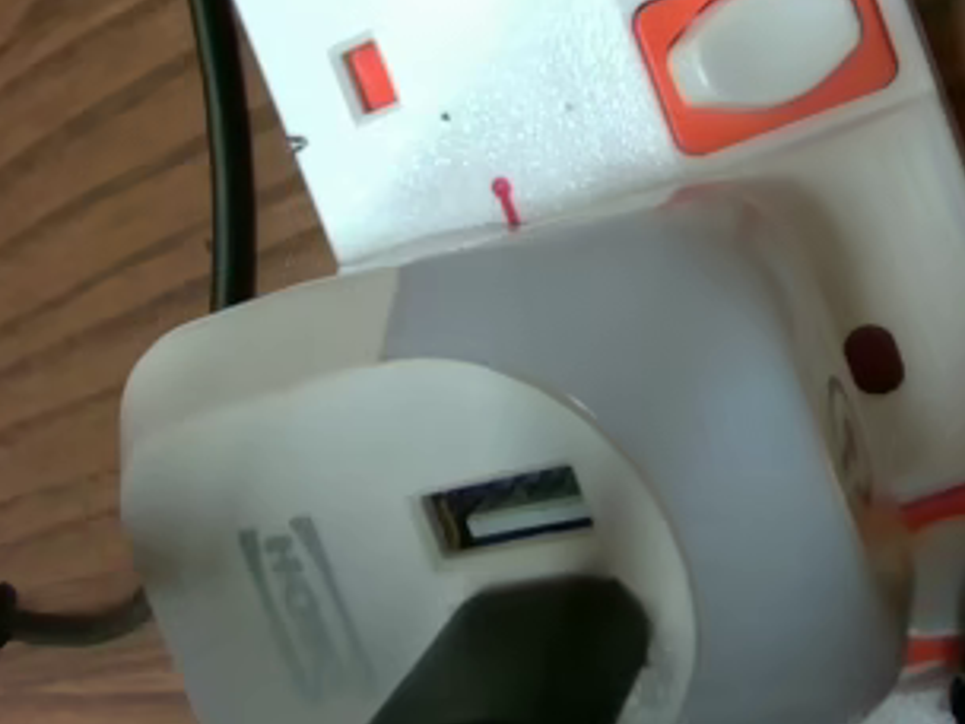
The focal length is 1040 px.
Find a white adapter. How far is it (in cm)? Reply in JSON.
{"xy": [541, 404], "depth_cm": 7.3}
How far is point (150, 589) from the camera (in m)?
0.09
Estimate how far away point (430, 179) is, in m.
0.11
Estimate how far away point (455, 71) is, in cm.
10.7
